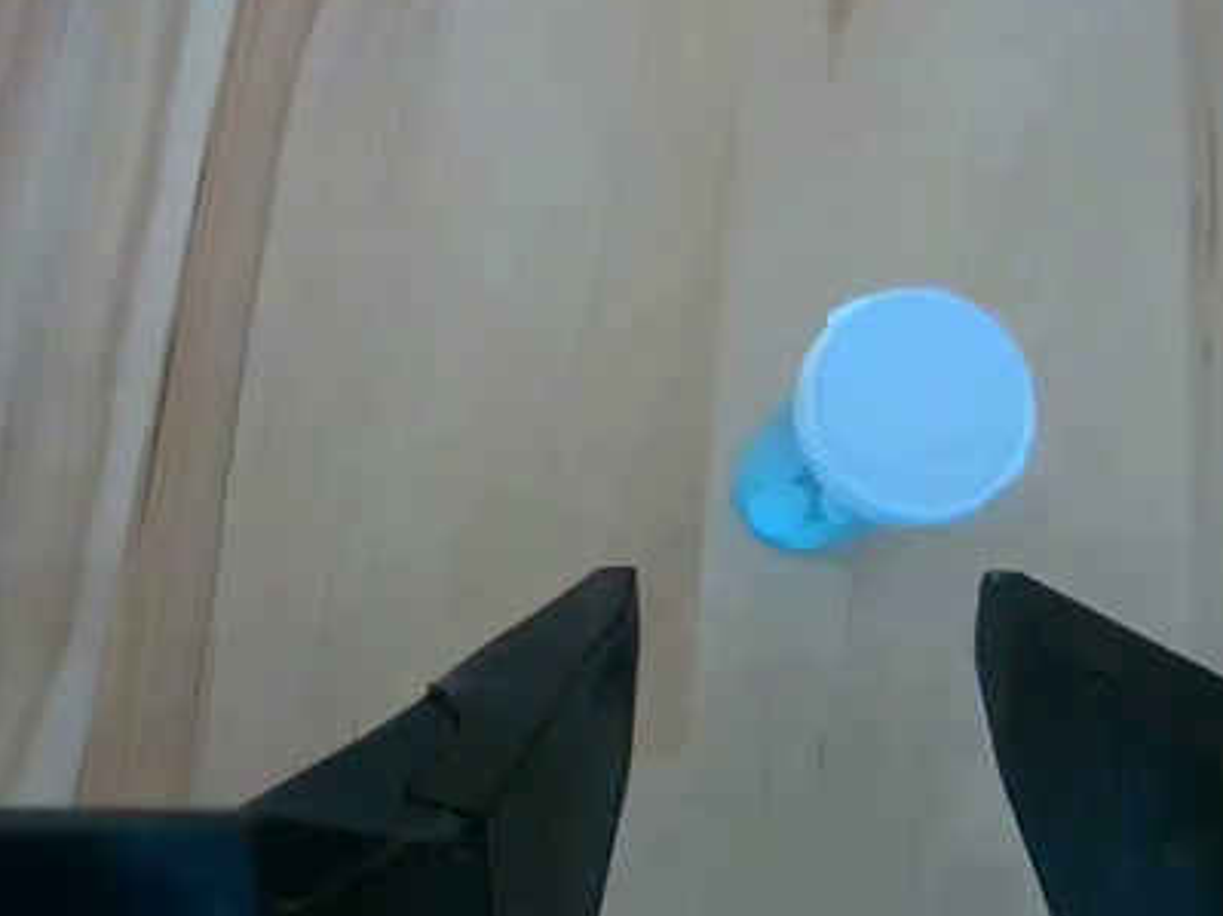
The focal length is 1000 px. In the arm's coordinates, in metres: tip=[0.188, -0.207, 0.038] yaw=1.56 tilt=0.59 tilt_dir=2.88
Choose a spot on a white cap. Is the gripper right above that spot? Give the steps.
White cap: pixel (918, 390)
Going straight down, the gripper lands at: (736, 638)
Error right in the picture ≈ 0.009 m
Error up in the picture ≈ 0.025 m
Picture right, in the arm's axes = (cos(yaw), sin(yaw)) = (cos(1.56), sin(1.56)) = (0.011, 1.000)
Picture up, in the arm's axes = (-sin(yaw), cos(yaw)) = (-1.000, 0.011)
Move = error right * picture right + error up * picture up = 0.009 * (0.011, 1.000) + 0.025 * (-1.000, 0.011) = (-0.025, 0.009) m
Goal = tip + move = (0.188, -0.207) + (-0.025, 0.009) = (0.163, -0.198) m
Distance to move = sqrt((-0.025)^2 + 0.009^2) = 0.027 m
Lined up (within 0.02 m)? 0.027 >= 0.02, so no
